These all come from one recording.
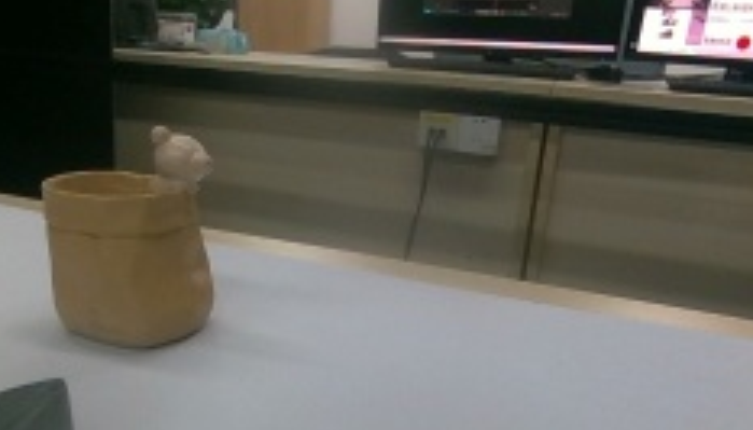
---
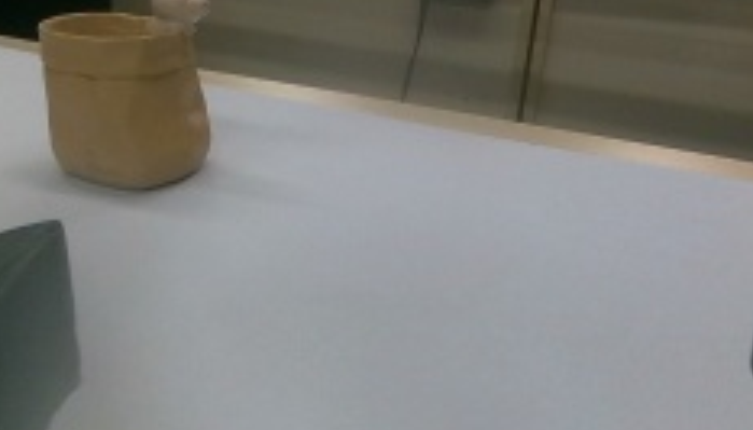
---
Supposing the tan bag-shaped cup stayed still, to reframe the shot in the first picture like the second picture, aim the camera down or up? down
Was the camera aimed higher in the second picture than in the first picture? no
